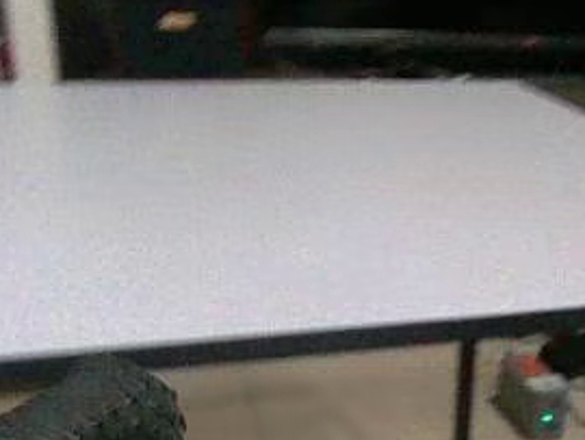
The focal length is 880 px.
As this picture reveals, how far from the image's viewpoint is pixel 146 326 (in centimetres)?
46.2

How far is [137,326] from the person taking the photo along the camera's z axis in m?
0.462

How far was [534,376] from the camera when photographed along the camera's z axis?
1.456 m

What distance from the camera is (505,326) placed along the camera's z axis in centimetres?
47.8

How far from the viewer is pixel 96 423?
82mm

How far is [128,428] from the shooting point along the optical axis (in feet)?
0.291
